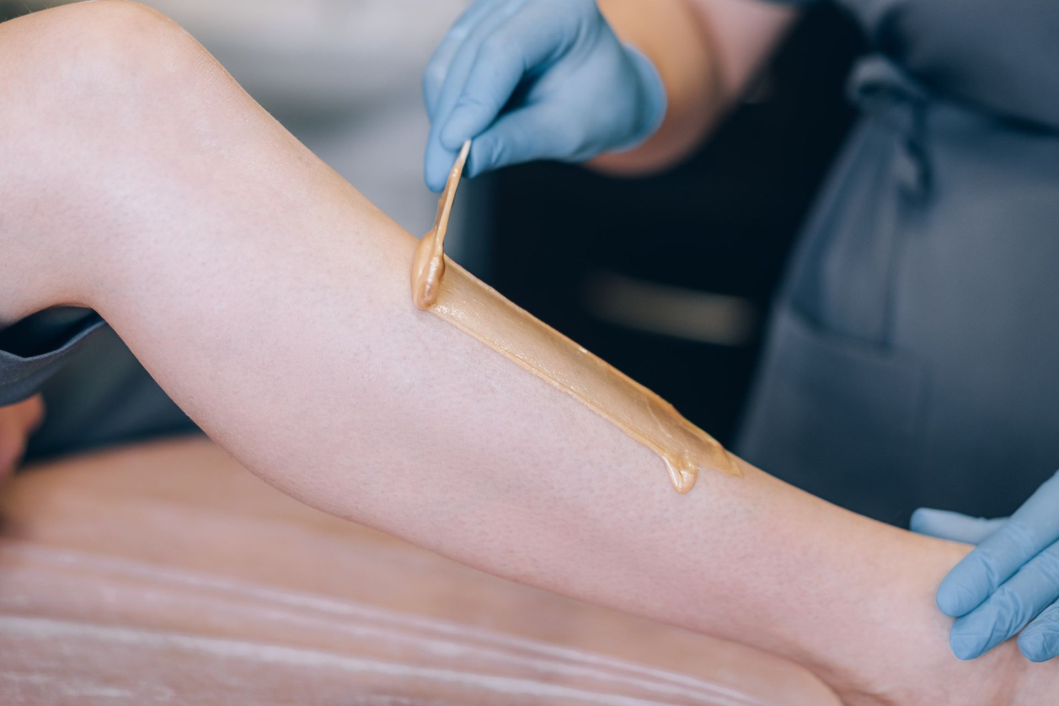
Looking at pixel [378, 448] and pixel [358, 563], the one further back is pixel [358, 563].
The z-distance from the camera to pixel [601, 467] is 48.1 cm.
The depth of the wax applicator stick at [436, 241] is 44.8 cm.
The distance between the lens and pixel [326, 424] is 46.1 cm.
